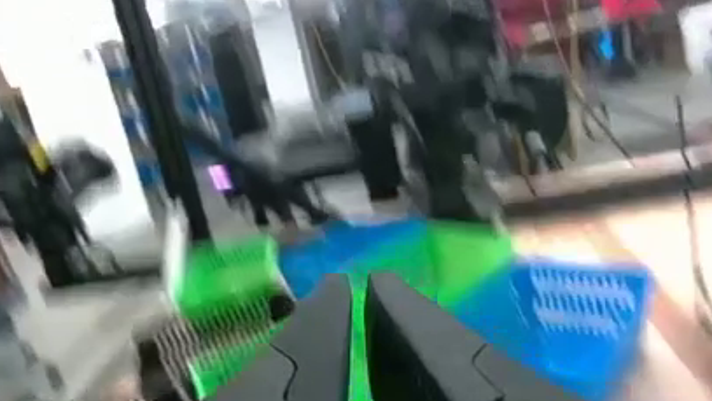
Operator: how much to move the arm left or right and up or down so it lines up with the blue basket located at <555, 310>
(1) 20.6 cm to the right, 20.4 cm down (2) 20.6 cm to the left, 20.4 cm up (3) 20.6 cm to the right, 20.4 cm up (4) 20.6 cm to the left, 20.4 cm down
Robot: 1
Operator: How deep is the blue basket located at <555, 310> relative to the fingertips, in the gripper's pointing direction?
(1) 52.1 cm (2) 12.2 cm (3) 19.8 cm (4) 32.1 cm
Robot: 4
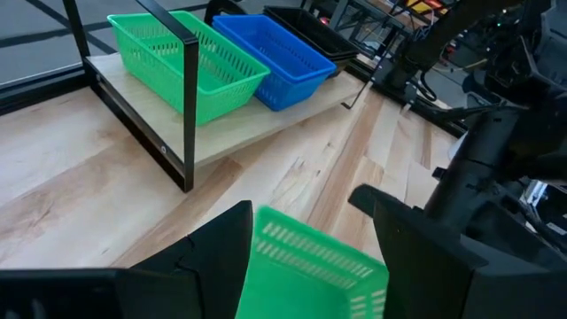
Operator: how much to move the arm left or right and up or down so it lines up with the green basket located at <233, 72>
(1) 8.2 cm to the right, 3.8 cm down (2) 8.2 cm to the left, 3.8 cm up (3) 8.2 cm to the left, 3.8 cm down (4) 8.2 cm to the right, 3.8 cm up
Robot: 2
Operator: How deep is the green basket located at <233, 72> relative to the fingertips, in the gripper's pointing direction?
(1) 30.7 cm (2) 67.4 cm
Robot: 1
